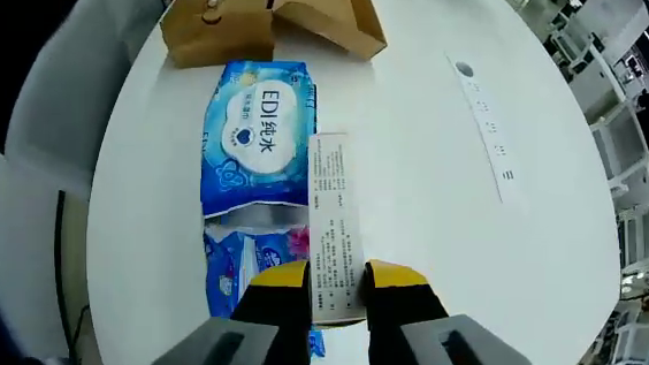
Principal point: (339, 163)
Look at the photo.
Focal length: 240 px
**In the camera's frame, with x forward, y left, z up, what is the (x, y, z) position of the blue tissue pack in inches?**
(8.7, 3.1, 0.5)

